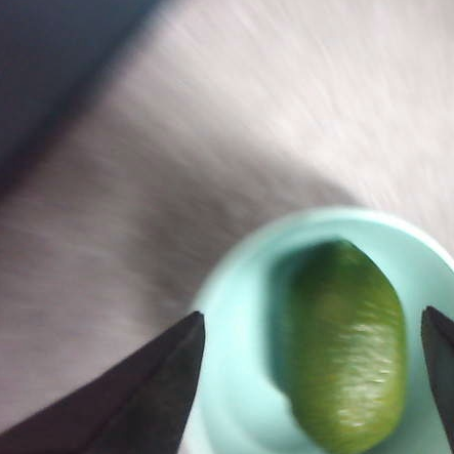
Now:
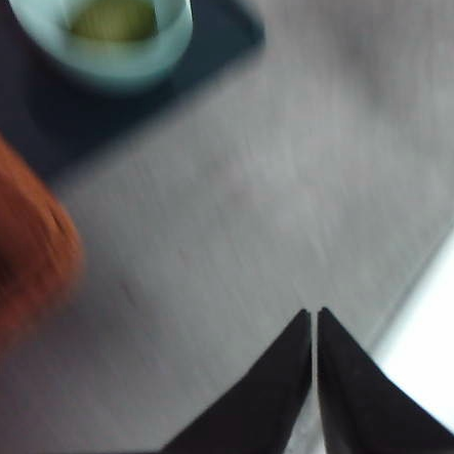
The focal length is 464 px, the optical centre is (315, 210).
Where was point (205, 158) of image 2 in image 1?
[147, 198]
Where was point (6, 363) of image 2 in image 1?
out of view
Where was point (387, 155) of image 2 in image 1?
out of view
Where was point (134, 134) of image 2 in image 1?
[11, 178]
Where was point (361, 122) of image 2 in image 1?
[428, 65]
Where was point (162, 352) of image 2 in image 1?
out of view
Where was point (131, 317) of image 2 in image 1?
out of view
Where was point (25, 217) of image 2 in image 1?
out of view
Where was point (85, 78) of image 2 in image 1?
out of view
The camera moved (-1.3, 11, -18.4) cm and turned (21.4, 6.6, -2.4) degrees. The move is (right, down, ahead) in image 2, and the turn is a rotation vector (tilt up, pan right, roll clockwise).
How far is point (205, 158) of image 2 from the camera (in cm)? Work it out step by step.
Same point in image 1: (147, 198)
Lens distortion: small
With the camera's turn undone = (147, 198) rotated by (-21.4, -6.6, 2.4) degrees = (67, 373)
Shift in y = 373 - 158 = 215 px
Pixels from centre = 373 - 210 = 163 px
Depth = (focal length * move down - pixels from centre * move ahead) / shift = (464 * 11 - 163 * (-18.4)) / 215 = (5104 - (-2999.2)) / 215 = 8103.2 / 215 = 37.7 cm
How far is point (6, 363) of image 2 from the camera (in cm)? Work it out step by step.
Same point in image 1: out of view, so can't triangulate
Depth: about 26.8 cm
